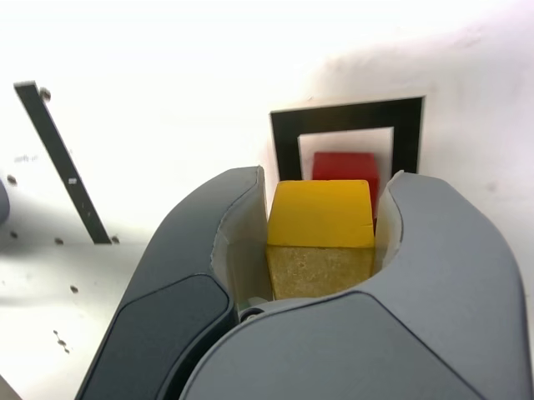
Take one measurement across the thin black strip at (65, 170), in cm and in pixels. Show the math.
Real size ≈ 14.8 cm
Opposite edges: (23, 83), (101, 243)
Size in pixels = √((101 - 23)² + (243 - 83)²) = 178 px
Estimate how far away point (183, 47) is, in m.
0.208
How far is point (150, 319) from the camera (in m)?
0.067
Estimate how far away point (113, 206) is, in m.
0.284
